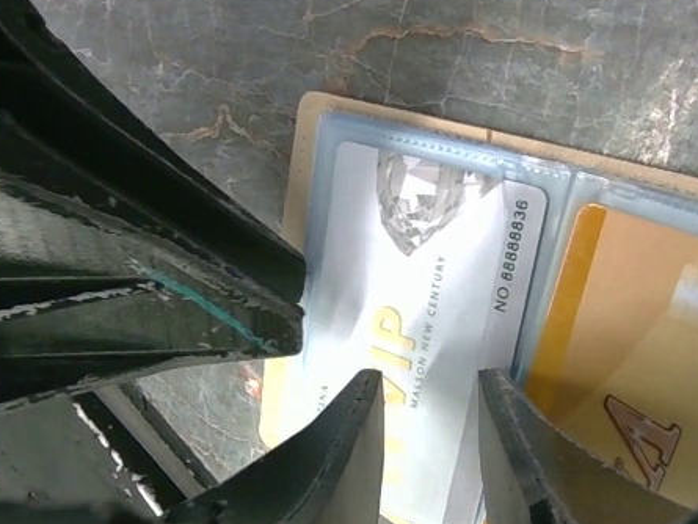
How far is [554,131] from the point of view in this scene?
0.458ft

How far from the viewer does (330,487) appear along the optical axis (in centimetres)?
8.2

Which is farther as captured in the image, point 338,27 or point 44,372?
point 338,27

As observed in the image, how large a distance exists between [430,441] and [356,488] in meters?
0.066

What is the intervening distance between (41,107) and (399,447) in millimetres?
109

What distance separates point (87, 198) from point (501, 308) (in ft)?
0.278

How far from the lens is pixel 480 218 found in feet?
0.485

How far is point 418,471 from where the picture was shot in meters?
0.163

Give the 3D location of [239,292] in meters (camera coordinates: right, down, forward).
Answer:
(-0.023, 0.007, 0.151)

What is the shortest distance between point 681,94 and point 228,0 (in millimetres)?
133

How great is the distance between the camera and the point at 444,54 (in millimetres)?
156

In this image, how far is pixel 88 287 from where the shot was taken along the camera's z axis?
14.6 centimetres

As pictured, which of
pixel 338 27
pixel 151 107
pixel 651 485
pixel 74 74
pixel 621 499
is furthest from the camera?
pixel 151 107

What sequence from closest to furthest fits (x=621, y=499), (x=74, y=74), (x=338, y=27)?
(x=621, y=499)
(x=74, y=74)
(x=338, y=27)

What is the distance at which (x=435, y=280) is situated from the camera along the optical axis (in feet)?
0.513

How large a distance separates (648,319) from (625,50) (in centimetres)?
5.2

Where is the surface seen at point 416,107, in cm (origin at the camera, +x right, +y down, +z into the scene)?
(1.7, -3.7, 16.3)

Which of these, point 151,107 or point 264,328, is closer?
point 264,328

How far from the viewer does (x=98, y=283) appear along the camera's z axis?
14.6cm

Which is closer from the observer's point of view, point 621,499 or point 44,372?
point 621,499

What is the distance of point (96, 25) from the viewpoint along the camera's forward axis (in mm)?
251

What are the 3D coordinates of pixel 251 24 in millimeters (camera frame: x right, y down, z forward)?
(-26, -66, 198)

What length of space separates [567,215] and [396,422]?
6.8 centimetres
